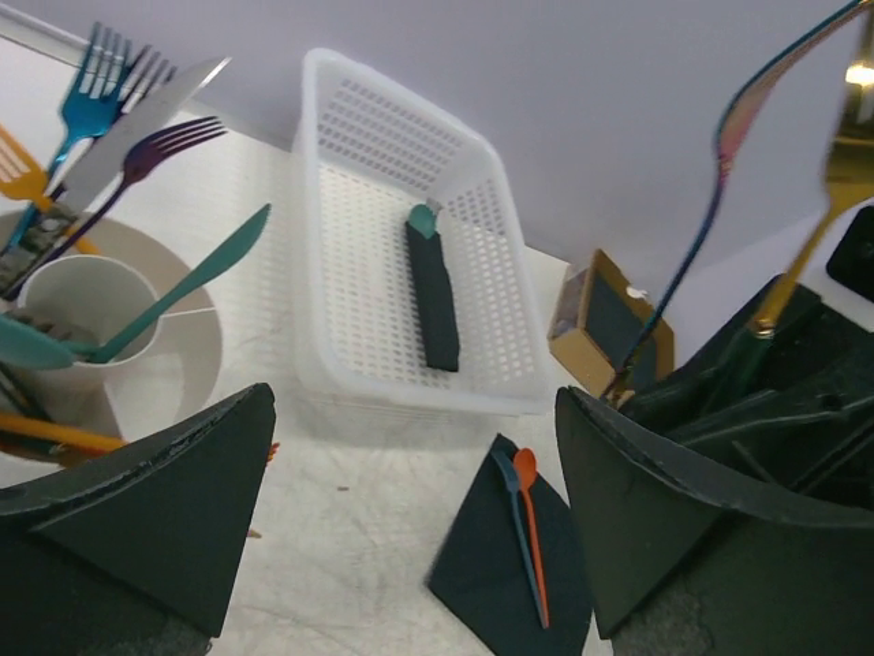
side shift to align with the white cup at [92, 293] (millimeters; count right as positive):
-188
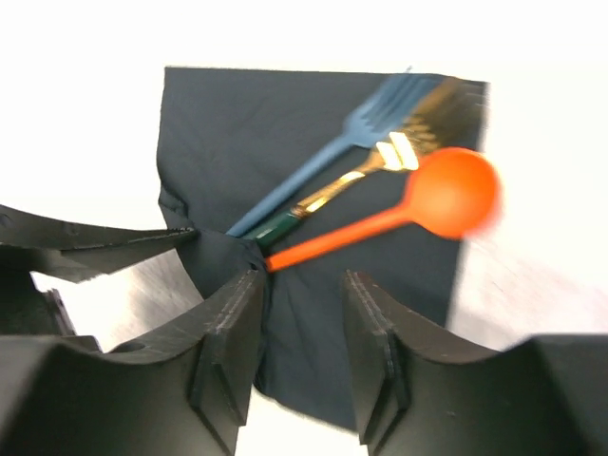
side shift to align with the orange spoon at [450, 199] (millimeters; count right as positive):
+72
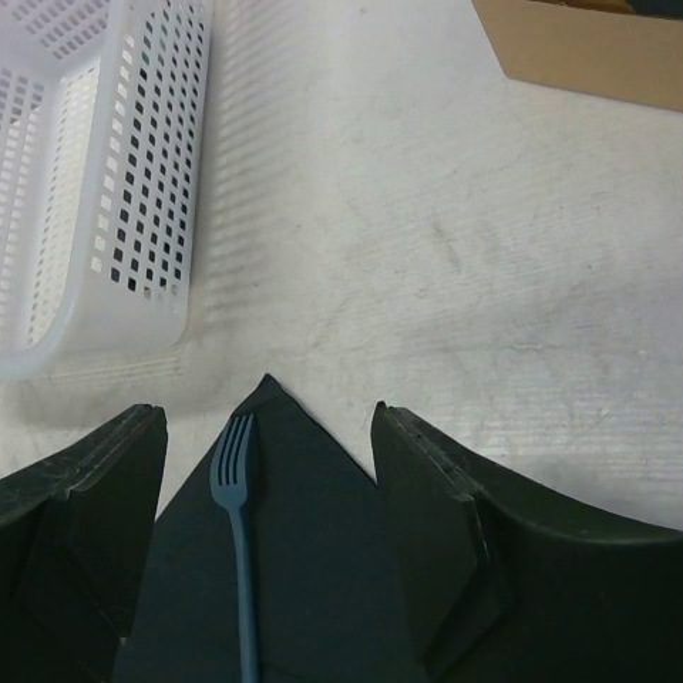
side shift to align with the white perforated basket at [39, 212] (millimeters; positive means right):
-193
